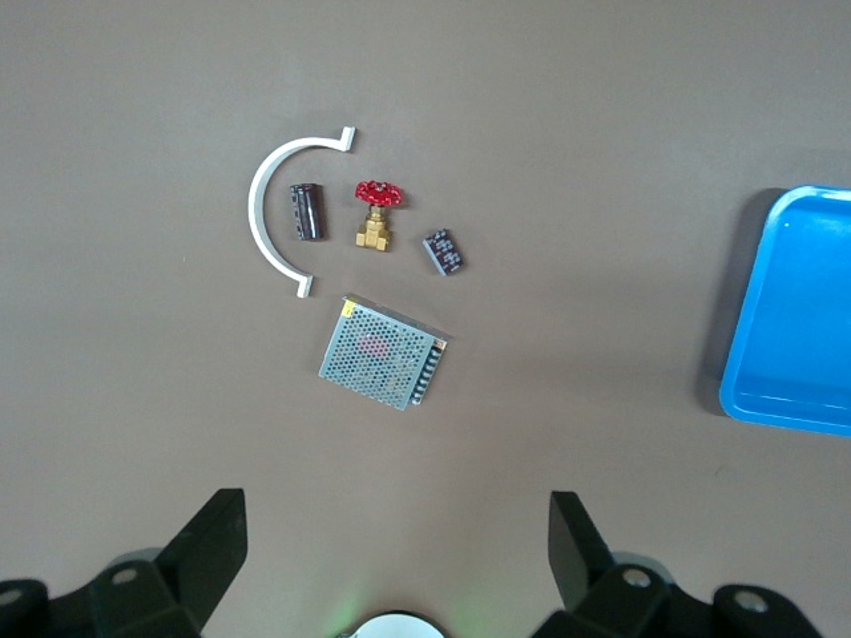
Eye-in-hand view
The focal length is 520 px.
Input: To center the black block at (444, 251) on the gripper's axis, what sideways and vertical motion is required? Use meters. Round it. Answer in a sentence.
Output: The in-plane displacement from the gripper axis to the black block at (444, 251) amounts to 0.03 meters right and 0.11 meters up.
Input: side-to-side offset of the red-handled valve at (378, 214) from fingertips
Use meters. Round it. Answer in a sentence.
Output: The lateral shift required before the jaws line up with the red-handled valve at (378, 214) is 0.05 meters left.
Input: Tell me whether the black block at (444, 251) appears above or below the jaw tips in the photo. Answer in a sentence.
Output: In the photo, the black block at (444, 251) is above the jaw tips.
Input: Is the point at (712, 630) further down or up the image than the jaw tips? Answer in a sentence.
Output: In the image, the point at (712, 630) appears further down.
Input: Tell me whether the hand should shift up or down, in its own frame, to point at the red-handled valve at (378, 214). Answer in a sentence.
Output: In the gripper frame, pointing straight at the red-handled valve at (378, 214) requires the gripper to move up.
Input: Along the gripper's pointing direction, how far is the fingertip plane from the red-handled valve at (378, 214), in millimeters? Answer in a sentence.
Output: Moving straight along its axis, the tool tip reaches the level of the red-handled valve at (378, 214) after 422 millimeters.
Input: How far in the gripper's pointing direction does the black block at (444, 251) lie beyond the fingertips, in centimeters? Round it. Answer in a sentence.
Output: Counting only the direction the gripper points, the black block at (444, 251) is ahead of the jaw tips by 42 centimeters.
